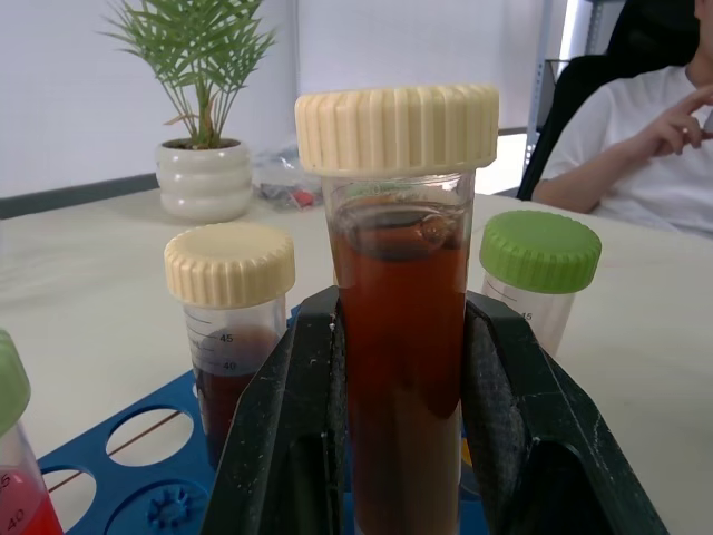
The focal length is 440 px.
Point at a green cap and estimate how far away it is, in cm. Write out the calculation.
Location: (536, 251)
Endpoints: (482, 239), (596, 264)
Size in the image = sqrt((596 - 482)**2 + (264 - 239)**2) = 117 px
Physical size ~ 3.3 cm
Distance from the camera = focal length * physical size / size in the image = 440 * 3.3 / 117 = 12.4 cm
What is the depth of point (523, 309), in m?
0.135
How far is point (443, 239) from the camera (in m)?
0.072
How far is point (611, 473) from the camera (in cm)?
5.5
